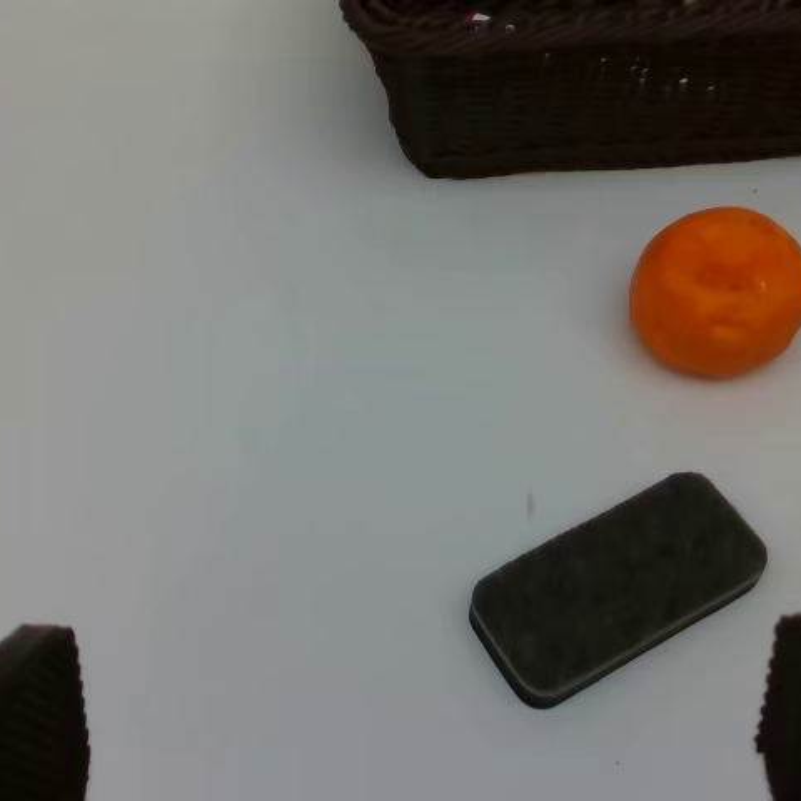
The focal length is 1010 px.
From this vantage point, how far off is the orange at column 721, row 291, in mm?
421 mm.
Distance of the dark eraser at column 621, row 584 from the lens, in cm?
37.9 cm.
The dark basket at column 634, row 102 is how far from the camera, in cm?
48.1 cm.
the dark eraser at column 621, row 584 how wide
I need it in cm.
5.2 cm.
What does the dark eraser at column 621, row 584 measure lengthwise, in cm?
11.4 cm.
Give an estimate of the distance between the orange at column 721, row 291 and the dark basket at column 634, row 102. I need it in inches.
4.5 in.
